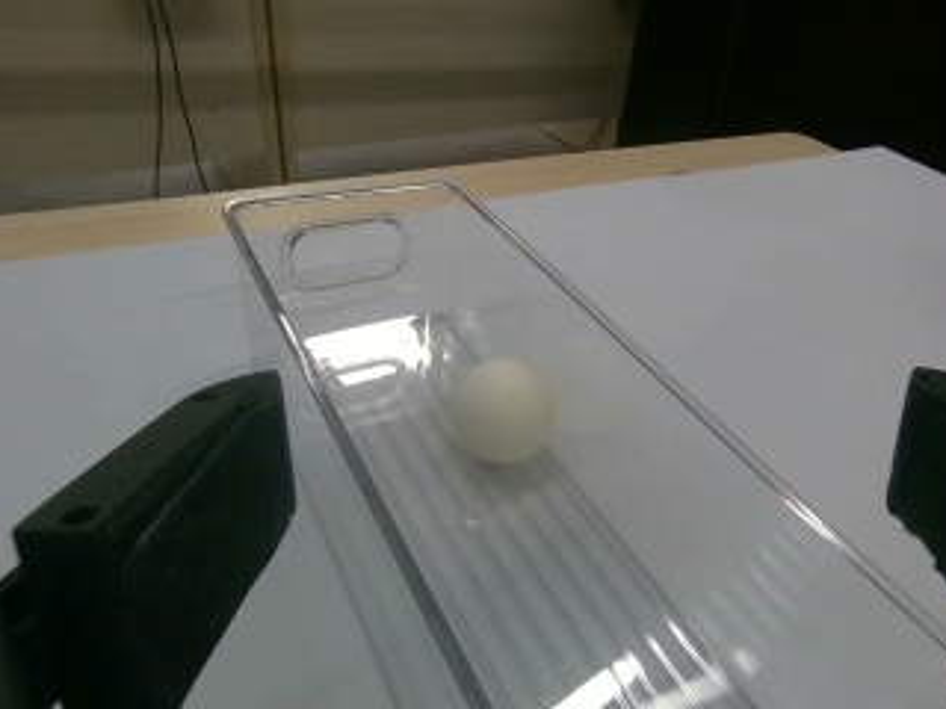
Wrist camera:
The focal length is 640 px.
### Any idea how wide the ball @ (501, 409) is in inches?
around 1.5 inches

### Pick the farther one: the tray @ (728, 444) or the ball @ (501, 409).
the ball

